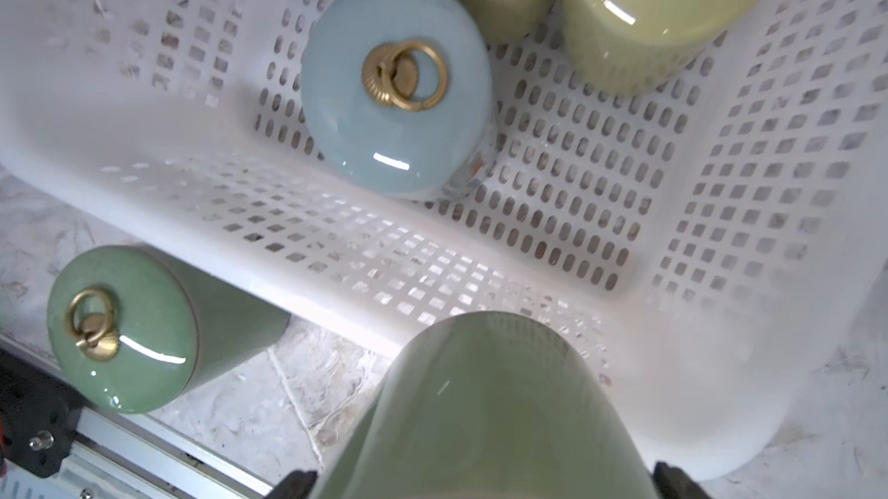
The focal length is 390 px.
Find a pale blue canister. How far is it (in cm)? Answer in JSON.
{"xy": [397, 68], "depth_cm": 14.7}
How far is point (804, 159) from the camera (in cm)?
15.9
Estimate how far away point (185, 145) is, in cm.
21.1
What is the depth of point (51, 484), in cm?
30.8
